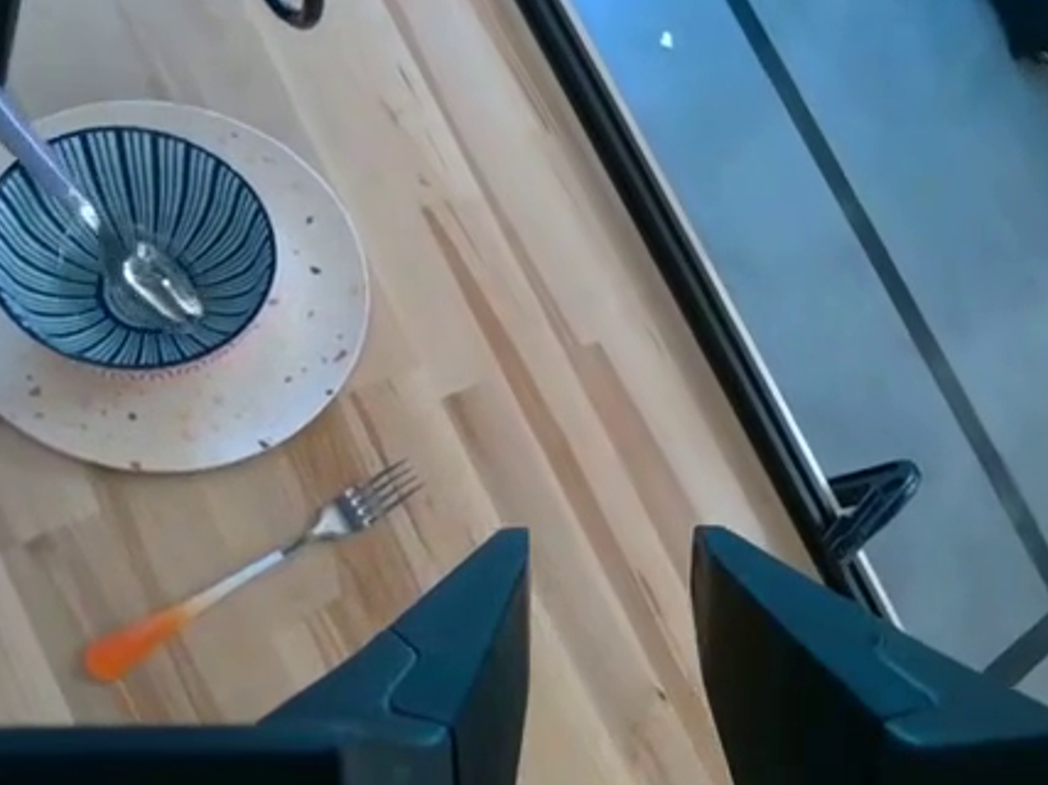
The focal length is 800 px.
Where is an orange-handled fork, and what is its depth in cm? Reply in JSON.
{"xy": [352, 511], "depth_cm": 42.5}
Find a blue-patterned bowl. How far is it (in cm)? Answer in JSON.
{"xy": [177, 202], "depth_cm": 39.5}
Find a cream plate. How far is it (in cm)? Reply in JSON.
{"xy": [195, 418], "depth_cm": 40.3}
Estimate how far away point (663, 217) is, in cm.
54.6
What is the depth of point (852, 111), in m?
2.229
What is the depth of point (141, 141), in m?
0.376
